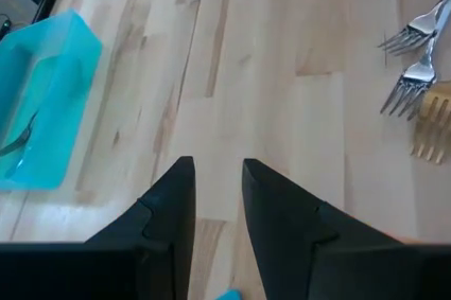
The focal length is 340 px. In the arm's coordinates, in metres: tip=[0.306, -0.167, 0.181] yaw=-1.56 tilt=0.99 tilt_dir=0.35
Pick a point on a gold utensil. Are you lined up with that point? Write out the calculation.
Gold utensil: pixel (447, 100)
Going straight down, the gripper lands at: (319, 259)
Offset right in the image ≈ 0.110 m
Offset up in the image ≈ 0.093 m
Image right, in the arm's axes = (cos(yaw), sin(yaw)) = (cos(-1.56), sin(-1.56)) = (0.011, -1.000)
Image up, in the arm's axes = (-sin(yaw), cos(yaw)) = (1.000, 0.011)
Move = offset right × image right + offset up × image up = 0.110 × (0.011, -1.000) + 0.093 × (1.000, 0.011) = (0.094, -0.109) m
Goal = tip + move = (0.306, -0.167) + (0.094, -0.109) = (0.400, -0.276) m
Length of the move = √(0.094² + (-0.109)²) = 0.144 m
Lined up (within 0.02 m)? 0.144 ≥ 0.02, so no
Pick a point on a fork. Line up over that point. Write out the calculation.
Fork: pixel (416, 33)
Going straight down, the gripper lands at: (319, 259)
Offset right in the image ≈ 0.115 m
Offset up in the image ≈ 0.169 m
Image right, in the arm's axes = (cos(yaw), sin(yaw)) = (cos(-1.56), sin(-1.56)) = (0.011, -1.000)
Image up, in the arm's axes = (-sin(yaw), cos(yaw)) = (1.000, 0.011)
Move = offset right × image right + offset up × image up = 0.115 × (0.011, -1.000) + 0.169 × (1.000, 0.011) = (0.170, -0.113) m
Goal = tip + move = (0.306, -0.167) + (0.170, -0.113) = (0.476, -0.280) m
Length of the move = √(0.170² + (-0.113)²) = 0.204 m
Lined up already (within 0.02 m)? 0.204 ≥ 0.02, so no
